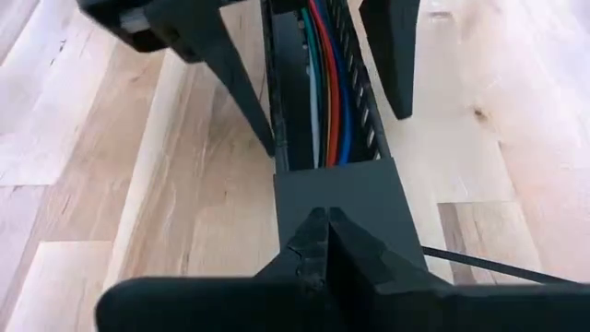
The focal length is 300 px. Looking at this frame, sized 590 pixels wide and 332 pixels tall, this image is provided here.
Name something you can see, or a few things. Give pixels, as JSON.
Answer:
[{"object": "cables", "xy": [324, 101]}]

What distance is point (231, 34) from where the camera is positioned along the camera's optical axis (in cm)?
19.7

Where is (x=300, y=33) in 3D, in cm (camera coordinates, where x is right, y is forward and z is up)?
(0.2, 14.9, 6.7)

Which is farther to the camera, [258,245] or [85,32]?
[85,32]

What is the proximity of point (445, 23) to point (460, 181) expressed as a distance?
105 millimetres

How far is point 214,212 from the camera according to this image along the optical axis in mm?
147

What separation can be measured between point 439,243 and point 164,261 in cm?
13.0

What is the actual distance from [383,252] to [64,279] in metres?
0.148

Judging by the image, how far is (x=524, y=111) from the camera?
0.537ft

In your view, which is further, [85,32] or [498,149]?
[85,32]

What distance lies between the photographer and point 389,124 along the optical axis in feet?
0.532

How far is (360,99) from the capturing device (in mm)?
131

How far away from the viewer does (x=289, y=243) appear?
7.6cm

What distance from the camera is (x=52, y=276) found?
13.8 cm

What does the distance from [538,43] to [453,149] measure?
94mm

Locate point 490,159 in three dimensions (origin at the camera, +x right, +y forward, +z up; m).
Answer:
(0.102, 0.156, 0.005)

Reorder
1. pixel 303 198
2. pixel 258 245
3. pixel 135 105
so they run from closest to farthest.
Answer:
pixel 303 198, pixel 258 245, pixel 135 105

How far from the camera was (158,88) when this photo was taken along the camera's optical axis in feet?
0.588
